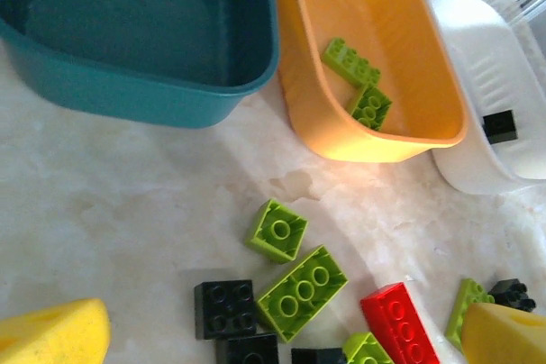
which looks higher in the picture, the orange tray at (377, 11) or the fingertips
the orange tray at (377, 11)
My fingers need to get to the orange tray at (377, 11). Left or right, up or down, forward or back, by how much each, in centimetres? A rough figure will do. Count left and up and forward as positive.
-10, 8, 38
